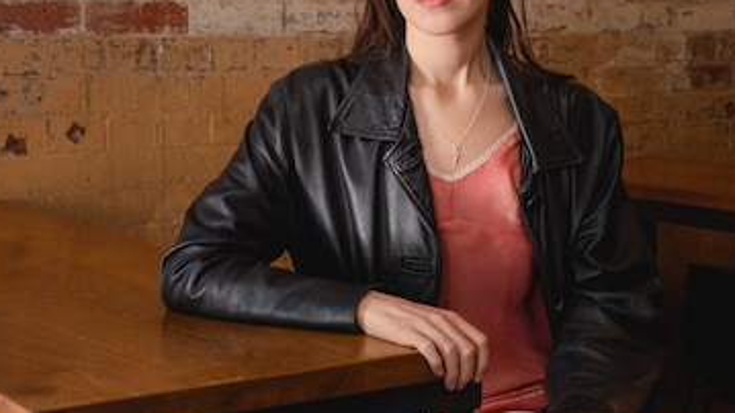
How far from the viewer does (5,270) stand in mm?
2464

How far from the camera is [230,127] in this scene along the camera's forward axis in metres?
3.70

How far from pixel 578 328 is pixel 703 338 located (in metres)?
1.49

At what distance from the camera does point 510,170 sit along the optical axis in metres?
2.24

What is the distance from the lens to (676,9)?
463cm

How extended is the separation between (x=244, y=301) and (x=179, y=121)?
66.3 inches

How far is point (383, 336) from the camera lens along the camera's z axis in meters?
1.89

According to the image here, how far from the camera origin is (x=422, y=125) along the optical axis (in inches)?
89.5

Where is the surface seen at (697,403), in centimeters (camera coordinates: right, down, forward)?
(108, 65, 480)

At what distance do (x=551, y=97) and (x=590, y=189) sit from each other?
16 centimetres

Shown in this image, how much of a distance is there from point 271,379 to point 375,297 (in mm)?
269

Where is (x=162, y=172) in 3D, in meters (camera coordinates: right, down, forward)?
(-0.50, -0.08, 3.61)

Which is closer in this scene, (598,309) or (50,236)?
(598,309)

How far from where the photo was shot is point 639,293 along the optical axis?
224 centimetres

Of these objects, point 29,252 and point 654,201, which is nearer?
point 29,252

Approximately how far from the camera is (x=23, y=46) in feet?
11.1

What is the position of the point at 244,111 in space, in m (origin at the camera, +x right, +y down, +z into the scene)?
(-0.31, -0.24, 3.72)

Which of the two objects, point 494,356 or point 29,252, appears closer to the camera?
point 494,356

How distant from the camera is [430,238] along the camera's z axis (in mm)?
2156

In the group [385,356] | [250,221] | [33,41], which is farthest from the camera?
[33,41]

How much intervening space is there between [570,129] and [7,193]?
159 centimetres

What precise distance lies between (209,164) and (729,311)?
52.0 inches

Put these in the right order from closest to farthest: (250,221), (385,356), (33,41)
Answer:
(385,356)
(250,221)
(33,41)
